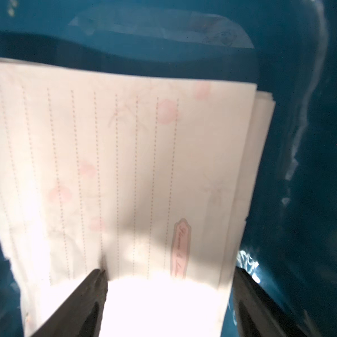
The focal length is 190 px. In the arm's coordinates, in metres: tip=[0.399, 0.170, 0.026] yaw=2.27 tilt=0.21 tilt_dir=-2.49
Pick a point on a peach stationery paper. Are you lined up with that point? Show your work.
Peach stationery paper: at (112, 160)
Going straight down, the gripper lands at: (170, 278)
Error right in the picture ≈ -0.025 m
Error up in the picture ≈ 0.057 m
Picture right, in the arm's axes = (cos(yaw), sin(yaw)) = (cos(2.27), sin(2.27)) = (-0.644, 0.765)
Picture up, in the arm's axes = (-sin(yaw), cos(yaw)) = (-0.765, -0.644)
Move = error right · picture right + error up · picture up = -0.025 · (-0.644, 0.765) + 0.057 · (-0.765, -0.644) = (-0.028, -0.056) m
Goal = tip + move = (0.399, 0.170) + (-0.028, -0.056) = (0.371, 0.114) m
Distance to move = √((-0.028)² + (-0.056)²) = 0.063 m
Lined up (within 0.02 m)? 0.063 ≥ 0.02, so no
